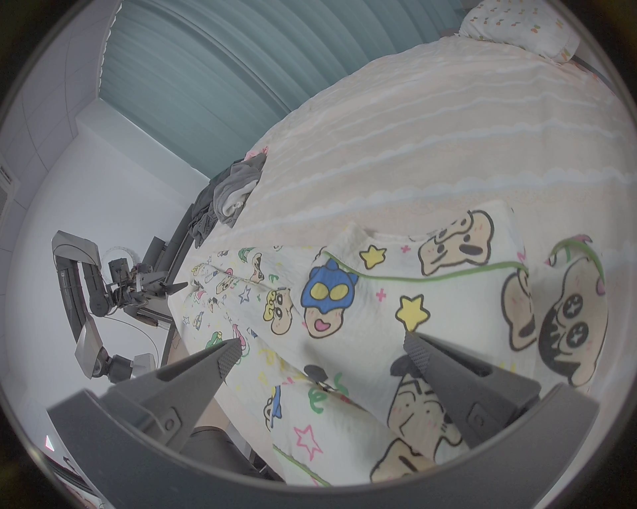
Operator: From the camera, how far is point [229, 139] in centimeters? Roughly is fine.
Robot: ~154 cm
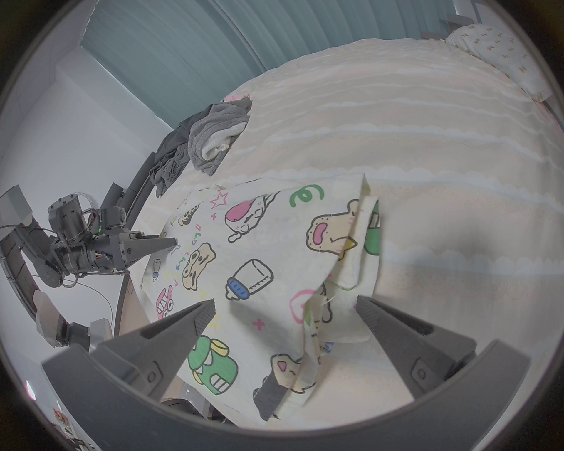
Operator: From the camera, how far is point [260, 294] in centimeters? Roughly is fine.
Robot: ~9 cm
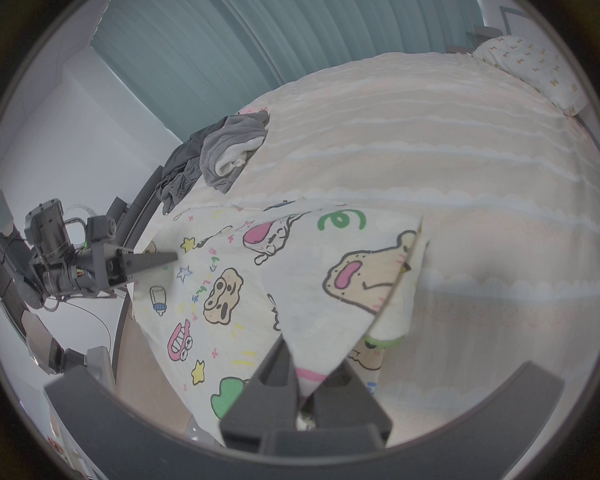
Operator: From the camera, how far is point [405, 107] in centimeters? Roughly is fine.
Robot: ~19 cm
